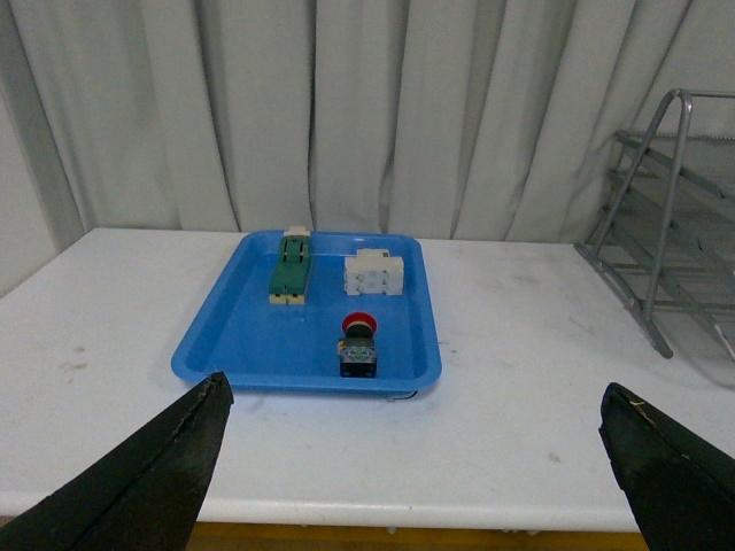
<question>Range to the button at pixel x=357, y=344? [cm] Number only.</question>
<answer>46.3</answer>
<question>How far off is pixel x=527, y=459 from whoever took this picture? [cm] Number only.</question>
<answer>39.3</answer>
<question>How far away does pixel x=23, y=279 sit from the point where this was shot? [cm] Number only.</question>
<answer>63.2</answer>
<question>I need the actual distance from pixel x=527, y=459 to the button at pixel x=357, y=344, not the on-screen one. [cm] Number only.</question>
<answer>18.7</answer>
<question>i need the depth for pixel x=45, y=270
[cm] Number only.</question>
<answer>63.9</answer>
